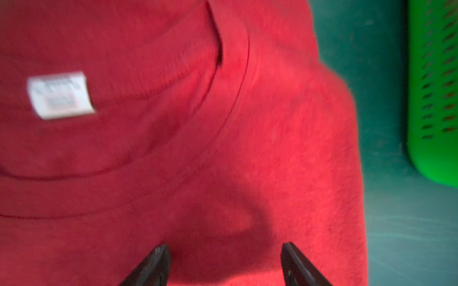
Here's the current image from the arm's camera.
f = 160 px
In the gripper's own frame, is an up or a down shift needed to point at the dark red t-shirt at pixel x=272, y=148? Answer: Up.
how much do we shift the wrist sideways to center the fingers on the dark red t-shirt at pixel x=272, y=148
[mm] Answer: Right: 30 millimeters.
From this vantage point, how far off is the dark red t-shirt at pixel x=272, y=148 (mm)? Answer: About 108 millimeters.
